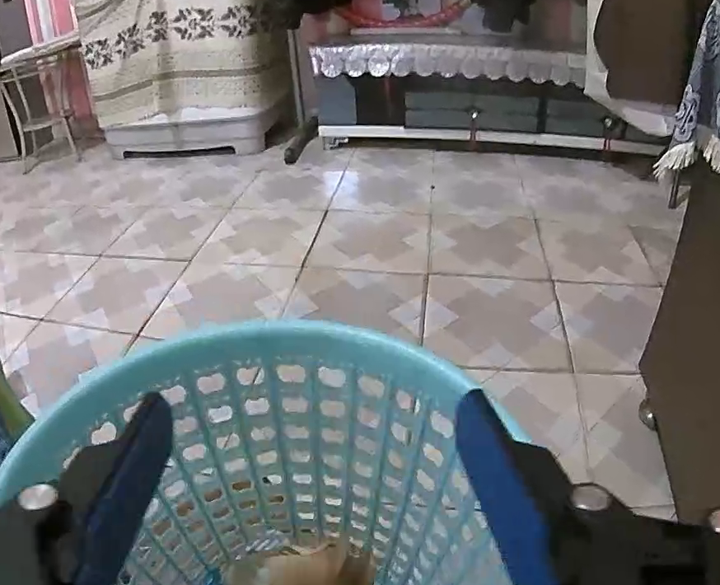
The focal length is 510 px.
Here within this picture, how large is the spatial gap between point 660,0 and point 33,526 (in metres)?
1.707

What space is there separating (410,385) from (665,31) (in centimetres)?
155.9

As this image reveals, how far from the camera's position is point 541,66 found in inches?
62.01

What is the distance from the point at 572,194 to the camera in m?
1.507

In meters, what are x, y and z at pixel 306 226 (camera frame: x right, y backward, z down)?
(-0.149, -1.395, -0.181)

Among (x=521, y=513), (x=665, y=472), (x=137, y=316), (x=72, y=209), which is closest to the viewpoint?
(x=521, y=513)

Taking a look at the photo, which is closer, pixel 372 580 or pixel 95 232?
pixel 372 580

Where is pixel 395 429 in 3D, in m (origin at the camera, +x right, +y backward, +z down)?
(0.021, -0.279, 0.077)

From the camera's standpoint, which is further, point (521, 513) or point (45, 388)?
point (45, 388)

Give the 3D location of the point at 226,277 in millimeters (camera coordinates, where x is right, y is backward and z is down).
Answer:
(-325, -1209, -36)

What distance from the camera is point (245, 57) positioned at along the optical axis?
1654 mm

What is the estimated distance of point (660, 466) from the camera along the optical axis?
71.0cm

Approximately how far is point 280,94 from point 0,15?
162.3 centimetres

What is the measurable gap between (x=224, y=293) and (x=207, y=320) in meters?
0.103

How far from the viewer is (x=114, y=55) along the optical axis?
5.444 feet

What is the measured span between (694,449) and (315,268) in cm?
91.8

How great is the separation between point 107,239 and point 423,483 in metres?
1.396

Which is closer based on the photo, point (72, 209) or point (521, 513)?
point (521, 513)

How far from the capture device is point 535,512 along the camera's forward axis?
74 millimetres

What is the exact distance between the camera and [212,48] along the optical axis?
63.89 inches

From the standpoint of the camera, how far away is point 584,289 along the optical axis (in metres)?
1.113

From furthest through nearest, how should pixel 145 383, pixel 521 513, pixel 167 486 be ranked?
pixel 167 486 → pixel 145 383 → pixel 521 513

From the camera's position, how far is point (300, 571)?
0.986ft
